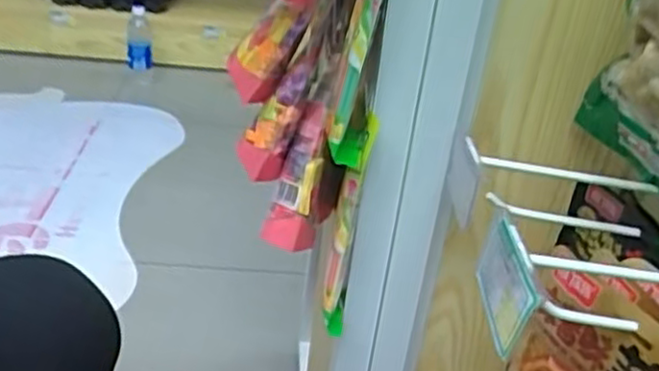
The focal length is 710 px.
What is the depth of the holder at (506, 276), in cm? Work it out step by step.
Opposite edges: (499, 211), (506, 360)
Real size ≈ 7.8 cm
Apparent size = sqrt((506 - 499)^2 + (360 - 211)^2) = 149 px
Distance = focal length * real size / apparent size = 710 * 7.8 / 149 = 37.2 cm
